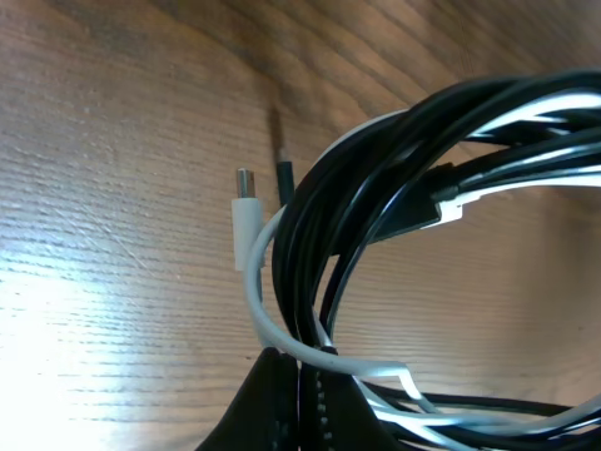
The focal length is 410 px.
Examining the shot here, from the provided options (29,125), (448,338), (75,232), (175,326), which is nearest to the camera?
(29,125)

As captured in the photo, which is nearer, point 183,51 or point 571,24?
point 183,51

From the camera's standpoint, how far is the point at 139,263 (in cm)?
18.4

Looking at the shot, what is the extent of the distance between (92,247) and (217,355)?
0.090m

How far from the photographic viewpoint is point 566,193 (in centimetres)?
33.7

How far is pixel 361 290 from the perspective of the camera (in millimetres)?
259

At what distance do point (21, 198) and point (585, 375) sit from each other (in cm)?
61.7

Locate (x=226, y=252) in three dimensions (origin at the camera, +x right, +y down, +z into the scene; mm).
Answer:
(-37, 13, 203)

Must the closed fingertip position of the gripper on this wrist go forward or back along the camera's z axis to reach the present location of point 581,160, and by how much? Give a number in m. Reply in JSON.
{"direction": "back", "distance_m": 0.020}

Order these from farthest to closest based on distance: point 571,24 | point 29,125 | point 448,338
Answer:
point 448,338 → point 571,24 → point 29,125

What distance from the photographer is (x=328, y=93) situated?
0.200 m

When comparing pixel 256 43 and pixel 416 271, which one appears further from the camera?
pixel 416 271

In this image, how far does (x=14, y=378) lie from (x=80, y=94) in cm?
12.5

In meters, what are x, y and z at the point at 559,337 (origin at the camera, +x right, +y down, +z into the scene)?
(0.276, 0.120, 0.429)

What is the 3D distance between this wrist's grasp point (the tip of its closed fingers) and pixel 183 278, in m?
0.116

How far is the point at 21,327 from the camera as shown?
0.554ft

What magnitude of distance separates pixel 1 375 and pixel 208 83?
15.2 cm

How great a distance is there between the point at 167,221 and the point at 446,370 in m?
0.273

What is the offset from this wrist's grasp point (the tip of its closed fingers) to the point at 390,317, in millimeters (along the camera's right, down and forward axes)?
(63, 30, 186)

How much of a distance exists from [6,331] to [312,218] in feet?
0.503

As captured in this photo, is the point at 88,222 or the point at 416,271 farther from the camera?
the point at 416,271

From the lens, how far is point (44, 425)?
188mm

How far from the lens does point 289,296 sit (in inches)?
3.58

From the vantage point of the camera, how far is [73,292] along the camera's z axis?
17.4 centimetres

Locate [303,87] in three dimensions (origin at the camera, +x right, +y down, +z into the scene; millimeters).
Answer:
(1, -65, 192)

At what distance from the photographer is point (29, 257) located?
6.34 inches

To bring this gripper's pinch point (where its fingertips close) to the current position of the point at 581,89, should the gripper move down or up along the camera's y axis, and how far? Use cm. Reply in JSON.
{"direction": "up", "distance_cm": 5.9}
